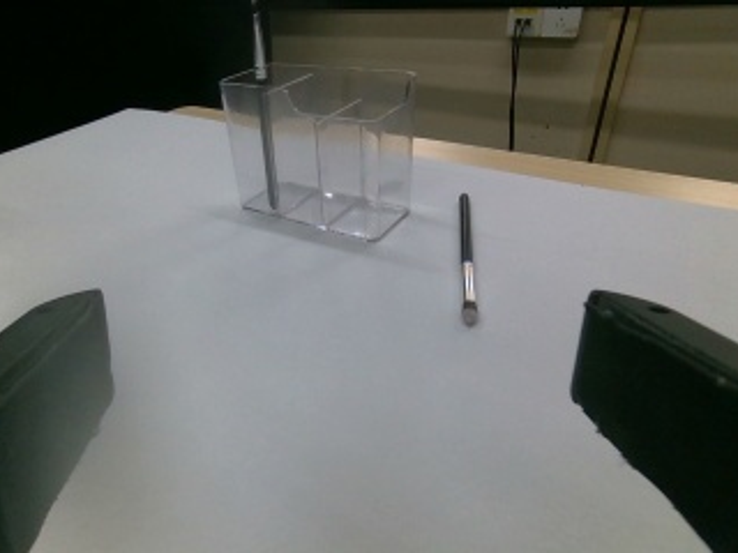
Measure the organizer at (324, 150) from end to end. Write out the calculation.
Real span: about 13.5 cm
Edges: (228, 125), (411, 161)
Apparent span = sqrt((411 - 228)^2 + (161 - 125)^2) = 187 px
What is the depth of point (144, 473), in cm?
20.8
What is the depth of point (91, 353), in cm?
8.2
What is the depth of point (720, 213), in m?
0.33
